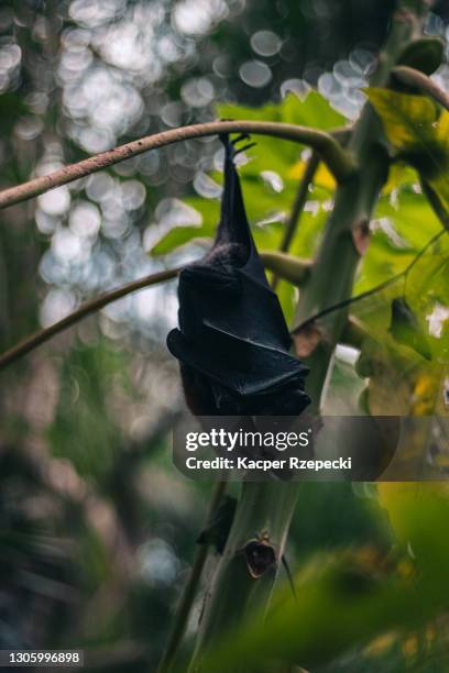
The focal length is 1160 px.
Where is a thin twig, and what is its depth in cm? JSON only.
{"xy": [190, 587], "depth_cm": 85.6}
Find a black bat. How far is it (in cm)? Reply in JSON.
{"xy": [233, 324], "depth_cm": 83.8}
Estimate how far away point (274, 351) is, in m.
0.809
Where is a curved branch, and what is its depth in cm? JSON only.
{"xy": [370, 290], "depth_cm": 83.8}
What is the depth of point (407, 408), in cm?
83.1
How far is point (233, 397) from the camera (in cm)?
80.3
